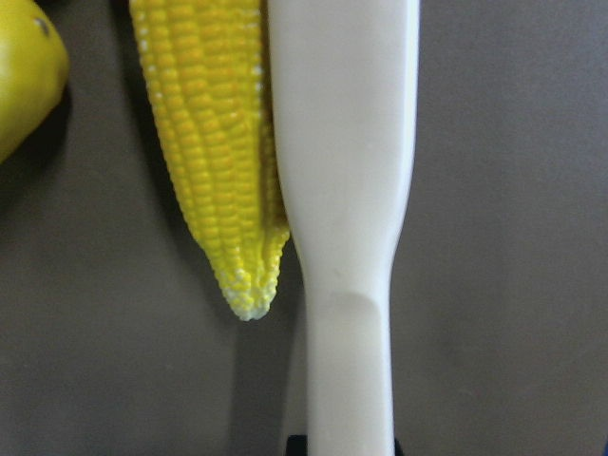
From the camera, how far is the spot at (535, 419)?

22.2 cm

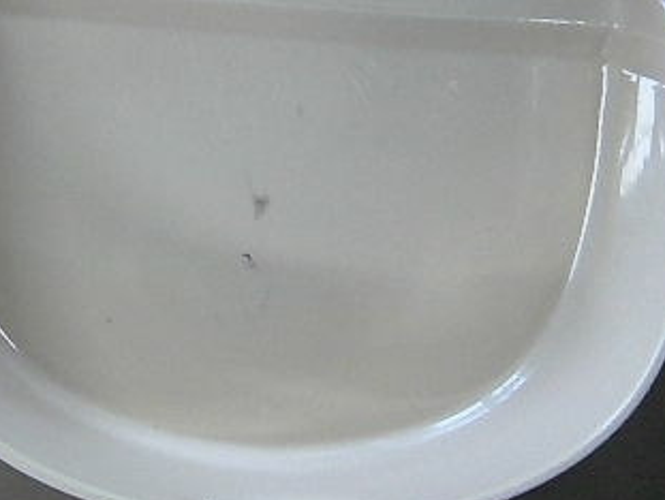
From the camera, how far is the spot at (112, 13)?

29.8 cm

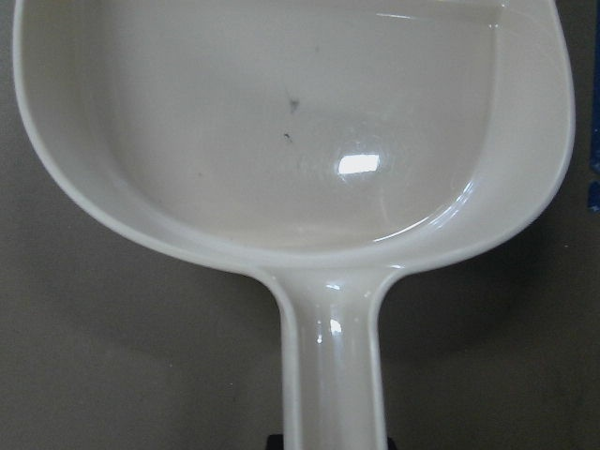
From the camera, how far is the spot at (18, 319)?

20.0 cm

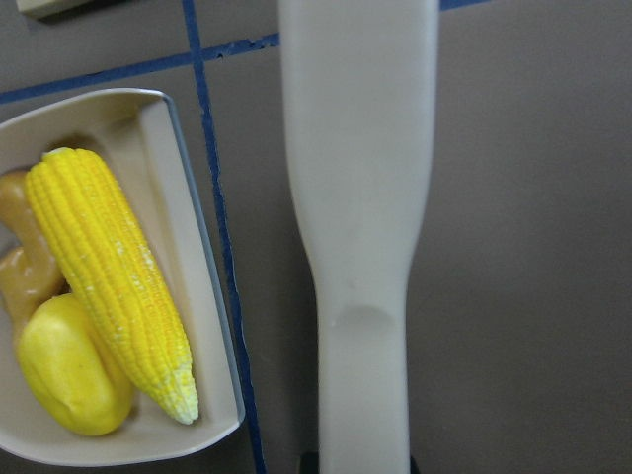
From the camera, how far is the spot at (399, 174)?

13.4 cm

